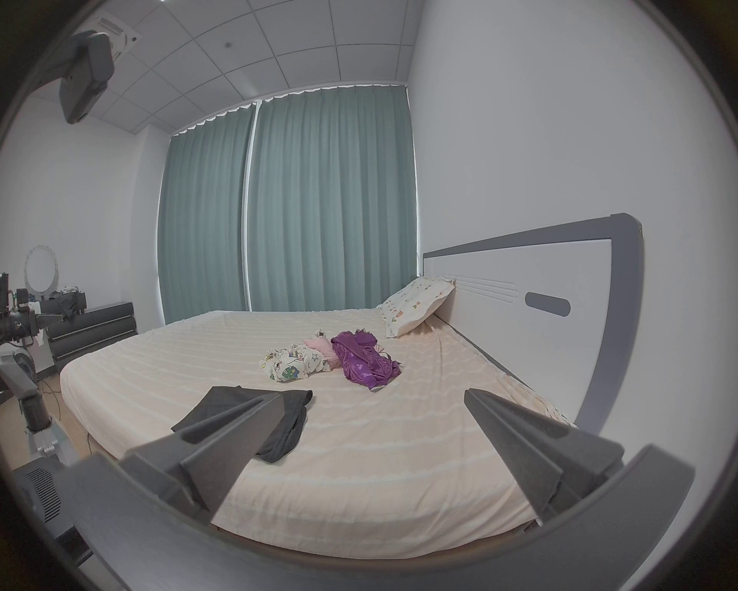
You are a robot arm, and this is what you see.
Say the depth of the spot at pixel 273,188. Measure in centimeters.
Approximately 179.5 cm
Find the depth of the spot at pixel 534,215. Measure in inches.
Approximately 16.4 in
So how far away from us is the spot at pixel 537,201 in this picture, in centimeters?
Approximately 39.5 cm
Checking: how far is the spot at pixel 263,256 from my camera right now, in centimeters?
Approximately 190.2 cm
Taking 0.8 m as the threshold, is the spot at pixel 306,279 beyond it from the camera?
Yes
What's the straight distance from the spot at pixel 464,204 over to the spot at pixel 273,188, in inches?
Approximately 73.1 in
